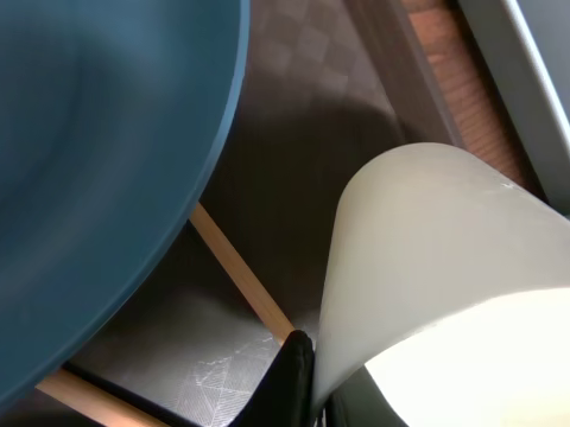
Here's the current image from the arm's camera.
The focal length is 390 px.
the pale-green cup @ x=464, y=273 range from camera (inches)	2.6
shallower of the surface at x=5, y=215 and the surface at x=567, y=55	surface at x=5, y=215
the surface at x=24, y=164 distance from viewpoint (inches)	4.6
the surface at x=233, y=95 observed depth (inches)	3.2
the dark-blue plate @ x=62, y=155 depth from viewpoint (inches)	4.5
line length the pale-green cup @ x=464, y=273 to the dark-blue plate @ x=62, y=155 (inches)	4.3
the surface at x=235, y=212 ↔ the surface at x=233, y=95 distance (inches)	2.3
